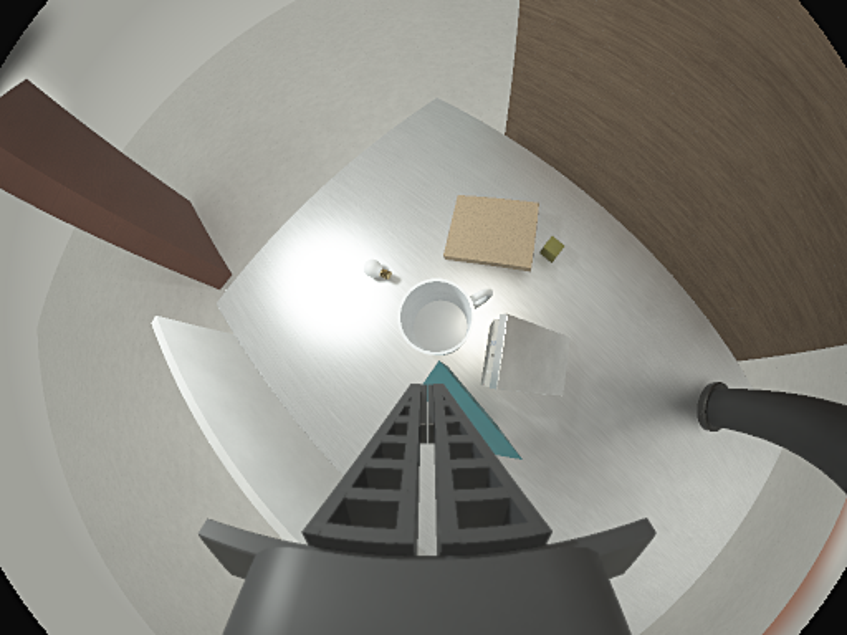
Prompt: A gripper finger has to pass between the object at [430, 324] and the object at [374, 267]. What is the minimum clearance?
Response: 0.063 metres.

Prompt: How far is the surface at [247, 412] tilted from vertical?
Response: 0 degrees.

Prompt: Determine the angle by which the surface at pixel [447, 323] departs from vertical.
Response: 90 degrees.

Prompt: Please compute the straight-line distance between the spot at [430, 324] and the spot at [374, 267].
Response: 0.121 metres.

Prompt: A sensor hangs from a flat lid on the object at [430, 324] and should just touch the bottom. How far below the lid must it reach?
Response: 0.082 metres.

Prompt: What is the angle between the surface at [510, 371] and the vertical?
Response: 50 degrees.

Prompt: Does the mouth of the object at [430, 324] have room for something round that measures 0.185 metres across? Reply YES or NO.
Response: NO.

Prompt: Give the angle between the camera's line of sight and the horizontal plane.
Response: 77 degrees.

